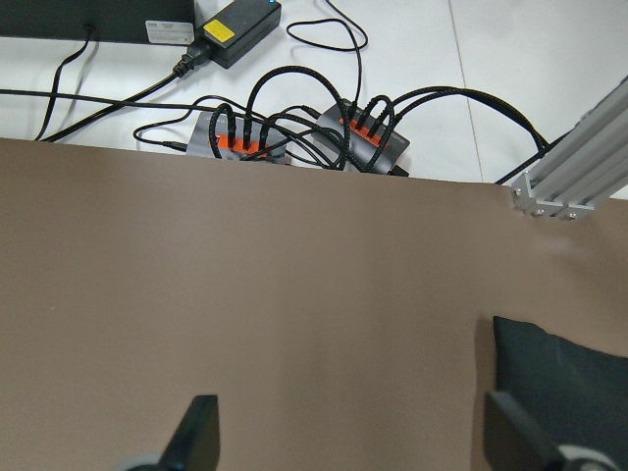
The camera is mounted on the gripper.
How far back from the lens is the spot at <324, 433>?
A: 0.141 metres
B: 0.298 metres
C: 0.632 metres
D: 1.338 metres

B

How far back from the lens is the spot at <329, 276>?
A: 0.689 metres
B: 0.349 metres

B

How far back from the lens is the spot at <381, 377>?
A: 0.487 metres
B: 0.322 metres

B

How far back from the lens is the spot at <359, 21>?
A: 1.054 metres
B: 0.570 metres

B

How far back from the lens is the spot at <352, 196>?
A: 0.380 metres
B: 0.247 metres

A

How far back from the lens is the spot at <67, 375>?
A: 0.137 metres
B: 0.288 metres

B

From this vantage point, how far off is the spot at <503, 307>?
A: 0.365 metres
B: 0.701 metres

A

